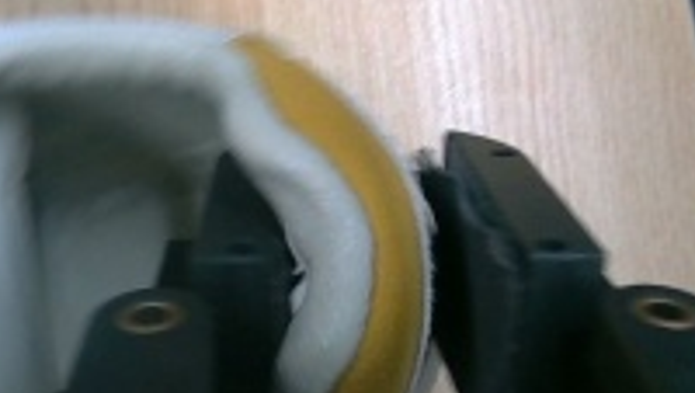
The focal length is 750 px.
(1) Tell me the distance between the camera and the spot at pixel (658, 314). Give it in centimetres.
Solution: 7.8cm.
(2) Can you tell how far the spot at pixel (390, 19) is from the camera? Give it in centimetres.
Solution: 14.7cm.
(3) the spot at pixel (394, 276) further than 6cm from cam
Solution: Yep.
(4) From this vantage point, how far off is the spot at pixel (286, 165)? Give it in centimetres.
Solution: 8.9cm.
